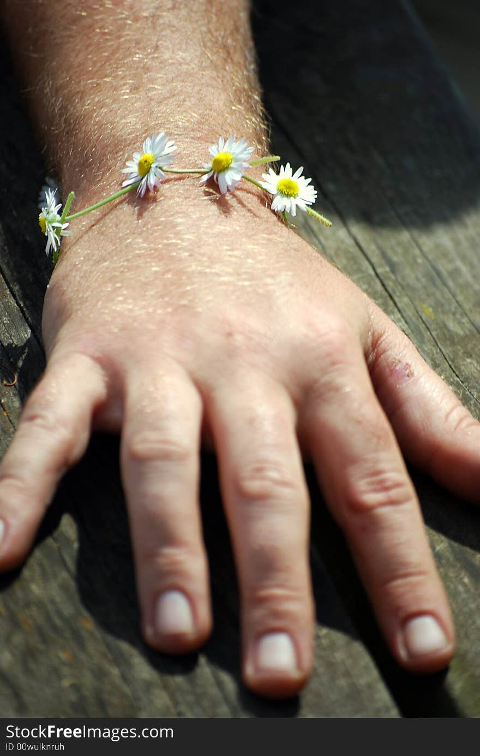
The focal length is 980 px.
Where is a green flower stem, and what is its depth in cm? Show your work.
Pixel: (101, 202)
Edges: (62, 217), (141, 183)
Size in pixels = sqrt((141 - 62)^2 + (217 - 183)^2) = 86 px
Actual size: about 2.6 cm
Distance from the camera = focal length * actual size / size in pixels = 980 * 2.6 / 86 = 29.6 cm
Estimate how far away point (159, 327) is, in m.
0.272
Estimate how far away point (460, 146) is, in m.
0.387
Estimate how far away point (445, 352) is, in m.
0.322
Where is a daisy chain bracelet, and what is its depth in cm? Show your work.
Pixel: (159, 170)
Edges: (41, 200), (301, 170)
Size in pixels = sqrt((301 - 41)^2 + (200 - 170)^2) = 262 px
Actual size: about 8.2 cm
Distance from the camera = focal length * actual size / size in pixels = 980 * 8.2 / 262 = 30.7 cm
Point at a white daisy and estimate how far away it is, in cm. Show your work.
Pixel: (52, 222)
Edges: (49, 189), (54, 251)
Size in pixels = sqrt((54 - 49)^2 + (251 - 189)^2) = 62 px
Actual size: about 2.0 cm
Distance from the camera = focal length * actual size / size in pixels = 980 * 2.0 / 62 = 31.6 cm
